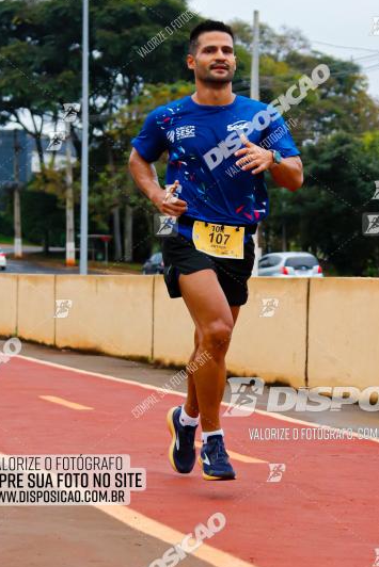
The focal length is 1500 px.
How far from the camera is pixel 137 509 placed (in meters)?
6.24

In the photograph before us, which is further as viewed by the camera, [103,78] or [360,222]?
[103,78]

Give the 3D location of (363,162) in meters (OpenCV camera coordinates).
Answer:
(6.57, -4.57, 56.27)

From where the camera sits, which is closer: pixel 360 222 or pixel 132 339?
pixel 132 339

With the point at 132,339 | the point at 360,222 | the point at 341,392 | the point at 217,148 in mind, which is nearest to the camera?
the point at 217,148

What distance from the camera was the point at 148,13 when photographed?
6910 cm

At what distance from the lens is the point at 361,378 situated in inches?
490

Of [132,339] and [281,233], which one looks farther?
[281,233]

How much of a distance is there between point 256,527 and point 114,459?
2.01m

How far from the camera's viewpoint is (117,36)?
67.2 meters

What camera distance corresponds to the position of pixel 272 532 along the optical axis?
19.1 ft

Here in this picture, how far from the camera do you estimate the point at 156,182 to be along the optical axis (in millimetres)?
7076

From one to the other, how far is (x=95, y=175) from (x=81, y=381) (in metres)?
56.8

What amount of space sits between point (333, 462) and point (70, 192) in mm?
63146

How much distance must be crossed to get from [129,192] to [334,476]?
60334 mm

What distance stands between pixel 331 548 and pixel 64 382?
352 inches

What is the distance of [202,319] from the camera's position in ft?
22.7

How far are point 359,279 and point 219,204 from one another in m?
5.54

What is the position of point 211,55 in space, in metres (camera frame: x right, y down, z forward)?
(0.10, -1.06, 6.91)

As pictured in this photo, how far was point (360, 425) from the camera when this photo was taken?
1071cm

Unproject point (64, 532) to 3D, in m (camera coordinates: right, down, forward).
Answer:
(-0.47, 0.94, 5.68)

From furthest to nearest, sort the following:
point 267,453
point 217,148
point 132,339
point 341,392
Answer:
1. point 132,339
2. point 341,392
3. point 267,453
4. point 217,148

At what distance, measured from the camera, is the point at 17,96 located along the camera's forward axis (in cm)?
6842
